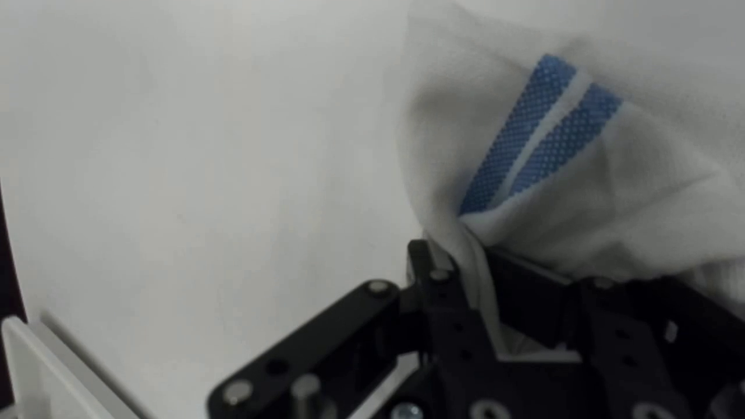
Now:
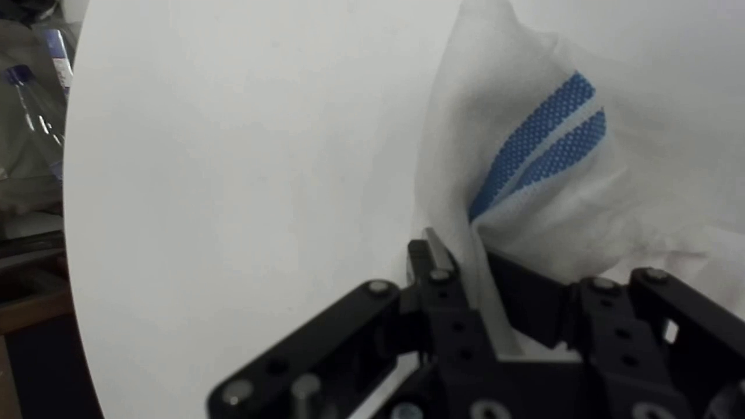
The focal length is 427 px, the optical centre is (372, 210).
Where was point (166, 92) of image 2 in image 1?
out of view
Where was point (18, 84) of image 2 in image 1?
out of view
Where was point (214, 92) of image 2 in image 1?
out of view
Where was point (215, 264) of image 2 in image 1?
[99, 67]
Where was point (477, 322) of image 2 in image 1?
on the gripper
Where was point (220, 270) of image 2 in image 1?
[104, 75]
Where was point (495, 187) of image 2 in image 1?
moved
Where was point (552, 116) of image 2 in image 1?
moved
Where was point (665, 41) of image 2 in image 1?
out of view
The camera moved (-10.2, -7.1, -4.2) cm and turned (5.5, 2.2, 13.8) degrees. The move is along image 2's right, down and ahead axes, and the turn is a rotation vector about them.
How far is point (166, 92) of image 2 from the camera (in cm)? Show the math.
Match in image 1: out of view, so can't triangulate
Depth ~ 35.2 cm
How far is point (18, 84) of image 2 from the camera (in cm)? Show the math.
Match in image 1: out of view, so can't triangulate
Depth ~ 60.4 cm
